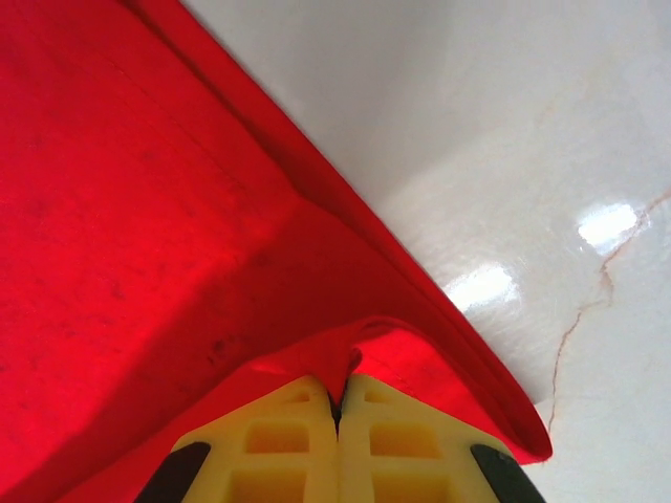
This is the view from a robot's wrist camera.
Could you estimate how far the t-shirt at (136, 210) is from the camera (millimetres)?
122
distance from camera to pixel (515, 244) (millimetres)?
116
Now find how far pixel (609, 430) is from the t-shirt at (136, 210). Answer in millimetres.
176
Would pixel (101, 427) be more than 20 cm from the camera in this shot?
no
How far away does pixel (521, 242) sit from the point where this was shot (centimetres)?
11.5
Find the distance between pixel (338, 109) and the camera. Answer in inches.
4.1
